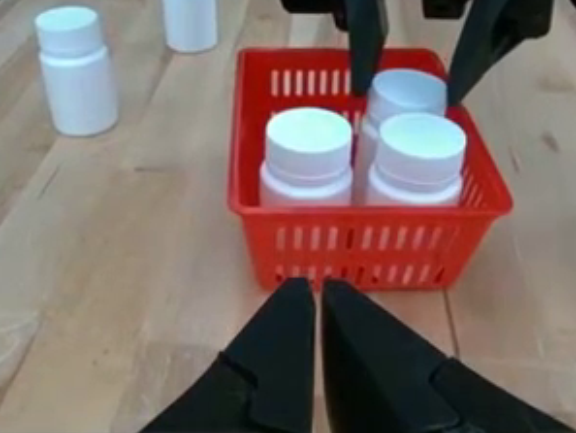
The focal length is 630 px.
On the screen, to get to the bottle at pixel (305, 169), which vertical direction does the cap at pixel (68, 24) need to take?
down

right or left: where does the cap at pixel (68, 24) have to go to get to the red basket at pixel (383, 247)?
right

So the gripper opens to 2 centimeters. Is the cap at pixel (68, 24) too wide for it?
Yes

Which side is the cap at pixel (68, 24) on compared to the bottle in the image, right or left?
left

